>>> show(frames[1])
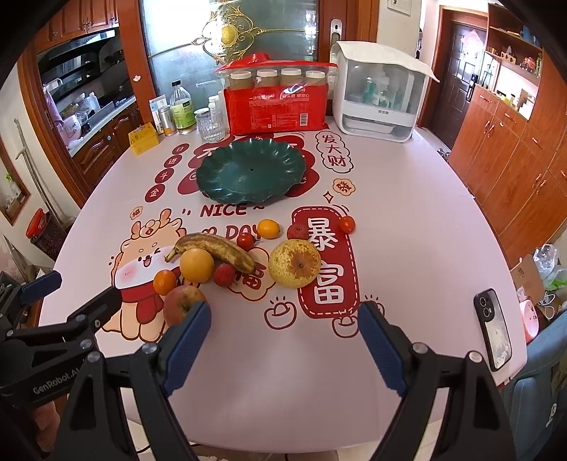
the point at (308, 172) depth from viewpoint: 46.9 centimetres
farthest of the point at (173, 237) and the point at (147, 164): The point at (147, 164)
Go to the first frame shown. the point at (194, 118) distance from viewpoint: 60.8 centimetres
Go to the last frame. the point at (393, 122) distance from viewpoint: 50.2 centimetres
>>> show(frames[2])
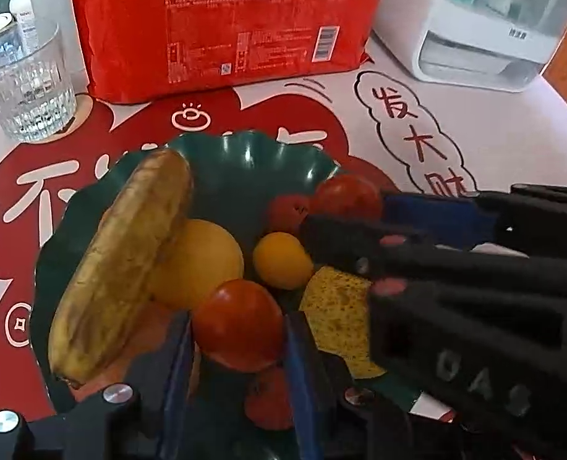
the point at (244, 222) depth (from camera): 25.1 centimetres
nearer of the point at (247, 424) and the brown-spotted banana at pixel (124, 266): The brown-spotted banana at pixel (124, 266)
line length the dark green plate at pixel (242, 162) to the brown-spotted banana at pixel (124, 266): 15.0 centimetres
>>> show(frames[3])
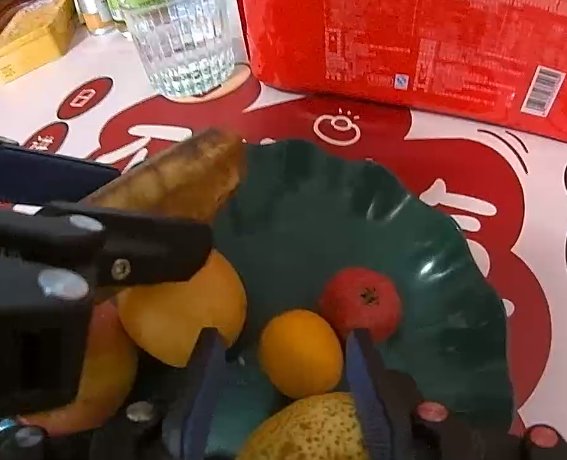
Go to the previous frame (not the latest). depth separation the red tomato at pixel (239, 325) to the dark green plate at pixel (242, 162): 15.3 centimetres
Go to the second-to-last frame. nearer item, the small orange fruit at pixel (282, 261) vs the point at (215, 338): The point at (215, 338)
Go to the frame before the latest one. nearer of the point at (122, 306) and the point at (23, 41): The point at (122, 306)
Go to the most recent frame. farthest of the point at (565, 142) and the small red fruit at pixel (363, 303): The point at (565, 142)
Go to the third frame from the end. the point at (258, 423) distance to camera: 20.4 centimetres
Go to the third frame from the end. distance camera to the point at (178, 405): 20.9 centimetres
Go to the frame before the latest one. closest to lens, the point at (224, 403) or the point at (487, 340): The point at (487, 340)
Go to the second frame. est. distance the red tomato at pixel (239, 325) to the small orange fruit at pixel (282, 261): 10.4 centimetres
